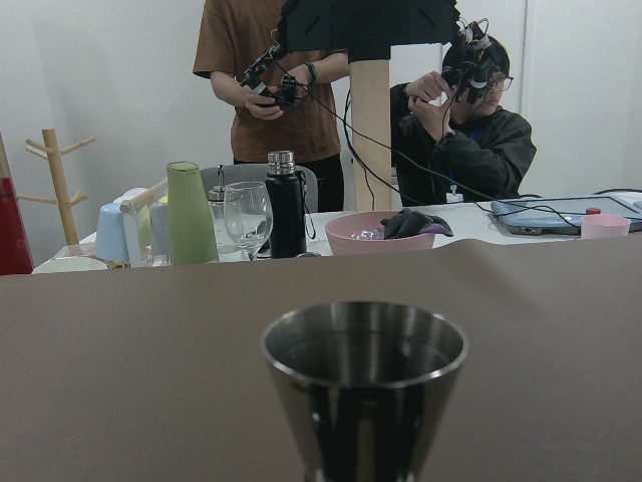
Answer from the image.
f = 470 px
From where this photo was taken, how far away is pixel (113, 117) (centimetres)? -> 237.4cm
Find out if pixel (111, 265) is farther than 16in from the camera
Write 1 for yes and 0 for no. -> 1
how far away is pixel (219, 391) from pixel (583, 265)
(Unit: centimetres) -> 45.1cm
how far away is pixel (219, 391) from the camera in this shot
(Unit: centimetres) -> 36.7cm
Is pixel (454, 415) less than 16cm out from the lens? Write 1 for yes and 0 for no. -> 0
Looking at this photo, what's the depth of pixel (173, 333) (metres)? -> 0.462m
